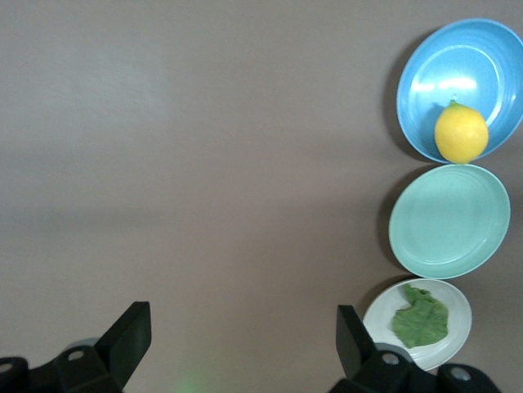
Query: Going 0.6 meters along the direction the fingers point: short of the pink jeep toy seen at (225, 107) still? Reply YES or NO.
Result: Pink jeep toy not found
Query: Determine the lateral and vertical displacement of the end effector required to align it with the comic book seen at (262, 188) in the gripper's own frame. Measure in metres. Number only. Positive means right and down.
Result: No comic book in this image
